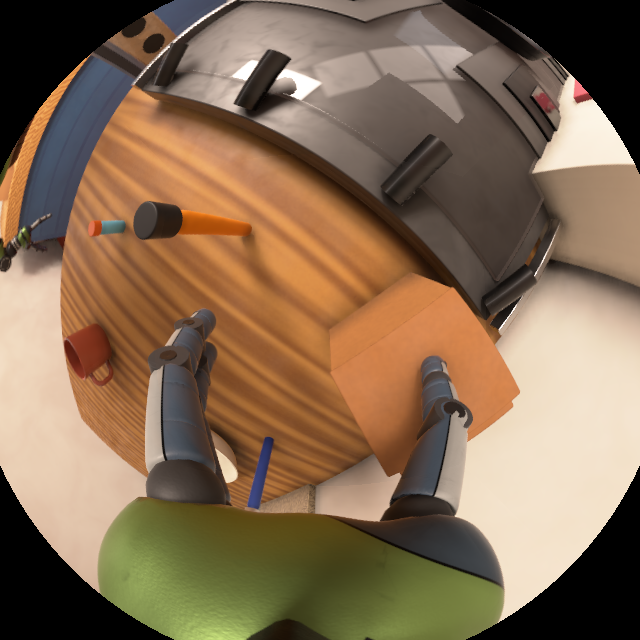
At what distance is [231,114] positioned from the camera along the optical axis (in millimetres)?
130

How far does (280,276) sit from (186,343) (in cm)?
16.6

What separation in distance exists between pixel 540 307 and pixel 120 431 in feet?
3.509

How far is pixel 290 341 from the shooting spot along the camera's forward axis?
0.260 m

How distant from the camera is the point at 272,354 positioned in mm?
267

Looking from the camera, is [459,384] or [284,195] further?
[284,195]

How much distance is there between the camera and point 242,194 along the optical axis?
0.652 feet

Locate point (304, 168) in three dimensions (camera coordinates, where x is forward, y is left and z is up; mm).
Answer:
(189, 17, 164)

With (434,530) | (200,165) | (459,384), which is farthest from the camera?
(200,165)

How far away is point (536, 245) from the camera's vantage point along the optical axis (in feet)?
0.649

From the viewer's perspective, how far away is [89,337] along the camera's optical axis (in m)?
0.224

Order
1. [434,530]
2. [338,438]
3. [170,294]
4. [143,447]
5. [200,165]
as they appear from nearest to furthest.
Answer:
[434,530] → [200,165] → [170,294] → [338,438] → [143,447]

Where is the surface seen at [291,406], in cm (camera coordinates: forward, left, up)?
(29.8, 4.3, -13.0)

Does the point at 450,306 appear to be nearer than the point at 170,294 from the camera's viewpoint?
Yes

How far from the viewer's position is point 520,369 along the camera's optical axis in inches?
7.62

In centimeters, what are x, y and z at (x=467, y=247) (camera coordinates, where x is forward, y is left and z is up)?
(17.1, -15.0, 7.4)

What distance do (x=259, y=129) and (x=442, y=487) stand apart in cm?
27.9

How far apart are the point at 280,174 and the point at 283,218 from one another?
0.053 meters

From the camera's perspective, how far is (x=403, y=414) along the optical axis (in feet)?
0.439

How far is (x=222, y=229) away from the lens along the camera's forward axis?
0.147 meters

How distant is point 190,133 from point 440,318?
1.166ft

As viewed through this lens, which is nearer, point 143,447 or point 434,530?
point 434,530

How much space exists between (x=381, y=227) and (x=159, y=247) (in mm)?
284
